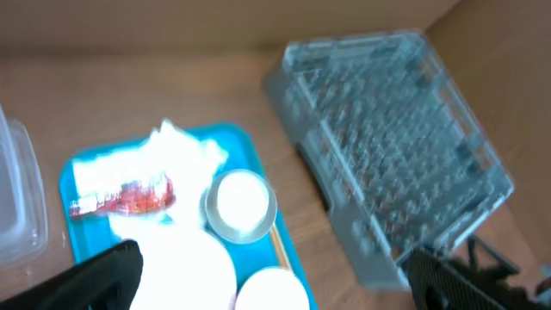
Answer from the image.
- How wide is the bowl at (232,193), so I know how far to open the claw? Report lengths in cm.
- The bowl at (232,193): about 12.1 cm.
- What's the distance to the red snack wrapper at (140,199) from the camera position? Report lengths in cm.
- About 40.9 cm from the camera.
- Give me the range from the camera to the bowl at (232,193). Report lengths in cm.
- Roughly 40.4 cm from the viewpoint.
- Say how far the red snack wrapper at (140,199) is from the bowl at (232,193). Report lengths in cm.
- approx 13.7 cm
